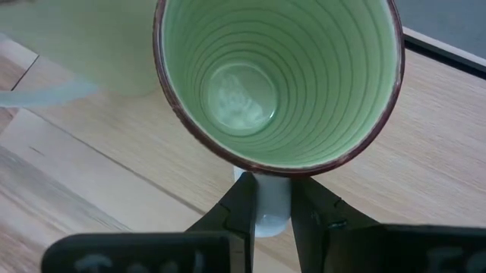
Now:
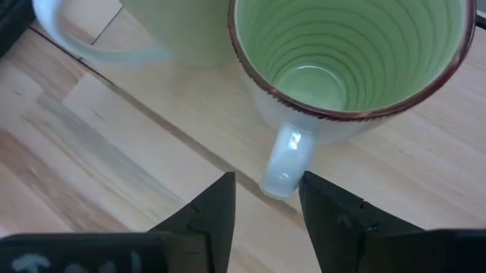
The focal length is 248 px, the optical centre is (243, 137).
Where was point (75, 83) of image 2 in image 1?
[10, 118]
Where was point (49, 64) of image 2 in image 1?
out of view
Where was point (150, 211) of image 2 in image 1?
hidden
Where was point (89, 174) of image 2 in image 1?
[29, 214]
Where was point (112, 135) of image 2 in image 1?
[52, 170]
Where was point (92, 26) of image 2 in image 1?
[24, 59]
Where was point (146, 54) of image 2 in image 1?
[69, 90]
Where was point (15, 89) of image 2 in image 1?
out of view
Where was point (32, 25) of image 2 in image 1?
out of view
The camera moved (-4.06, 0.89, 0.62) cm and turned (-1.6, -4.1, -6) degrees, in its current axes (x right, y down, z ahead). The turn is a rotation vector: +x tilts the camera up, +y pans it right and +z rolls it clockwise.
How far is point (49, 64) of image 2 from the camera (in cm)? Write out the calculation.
In image 1: out of view, so can't triangulate
Depth by eye ≈ 28.3 cm
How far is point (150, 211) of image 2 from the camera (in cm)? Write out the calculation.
In image 1: hidden, so can't triangulate
Depth by eye ≈ 23.4 cm
